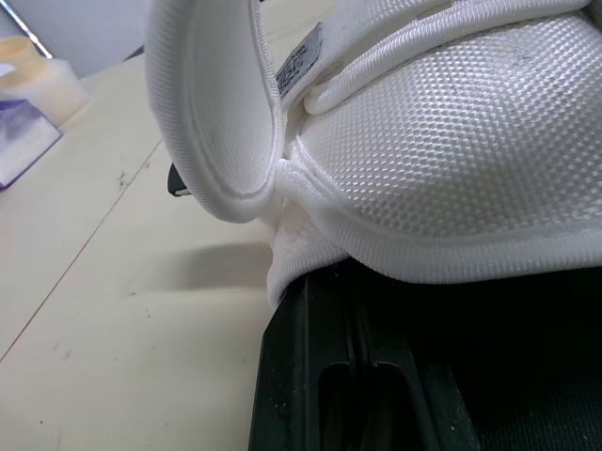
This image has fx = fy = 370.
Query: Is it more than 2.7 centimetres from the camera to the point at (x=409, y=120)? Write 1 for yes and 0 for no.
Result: 1
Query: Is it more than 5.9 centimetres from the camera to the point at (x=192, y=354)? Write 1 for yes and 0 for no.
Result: 1
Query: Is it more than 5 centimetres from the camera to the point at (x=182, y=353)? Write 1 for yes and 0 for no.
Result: 1
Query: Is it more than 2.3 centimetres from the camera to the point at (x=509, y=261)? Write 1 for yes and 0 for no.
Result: 1
